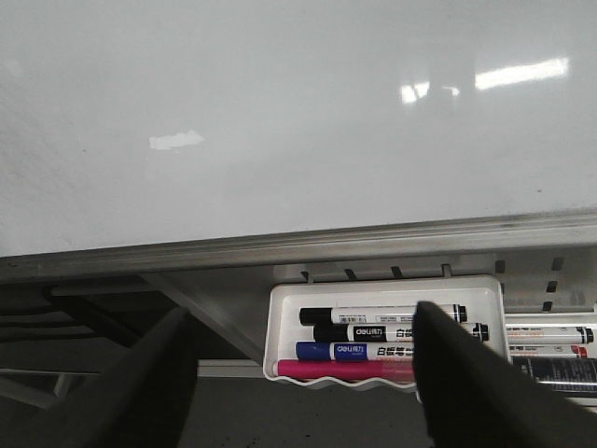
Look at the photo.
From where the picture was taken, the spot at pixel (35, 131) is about 30.9 centimetres away.
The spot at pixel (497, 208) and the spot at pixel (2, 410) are 133.1 centimetres apart.
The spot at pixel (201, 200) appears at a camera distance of 29.0 centimetres.
